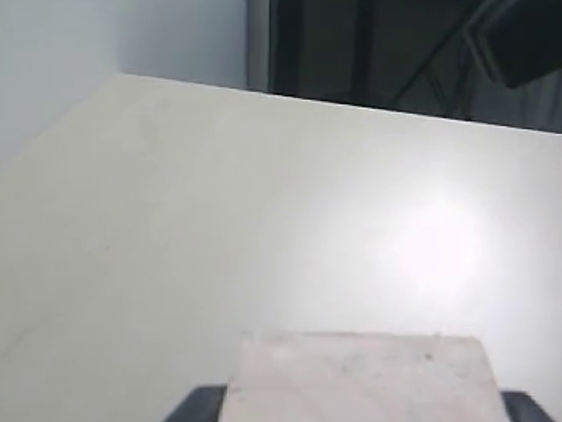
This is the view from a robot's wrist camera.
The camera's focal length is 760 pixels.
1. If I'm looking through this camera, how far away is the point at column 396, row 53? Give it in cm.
306.3cm
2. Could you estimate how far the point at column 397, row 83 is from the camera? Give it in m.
2.803m
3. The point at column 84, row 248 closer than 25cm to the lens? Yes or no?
No
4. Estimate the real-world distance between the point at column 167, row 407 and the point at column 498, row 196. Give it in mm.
388mm
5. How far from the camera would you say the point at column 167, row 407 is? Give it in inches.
18.1in
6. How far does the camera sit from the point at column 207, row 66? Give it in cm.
122.7cm
